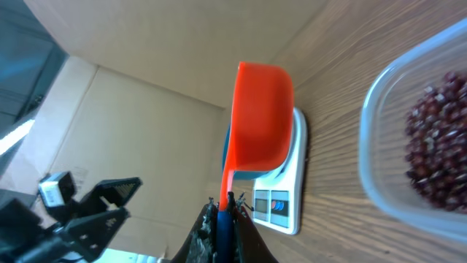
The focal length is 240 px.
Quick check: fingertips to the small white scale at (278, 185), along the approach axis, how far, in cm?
25.4 cm
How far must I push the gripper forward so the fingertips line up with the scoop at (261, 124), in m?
0.030 m
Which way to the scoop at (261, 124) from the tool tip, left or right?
Right
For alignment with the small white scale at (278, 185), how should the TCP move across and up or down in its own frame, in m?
0.077 m to the right, 0.180 m down
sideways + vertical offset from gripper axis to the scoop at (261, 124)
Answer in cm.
1.4 cm to the right, 2.8 cm up
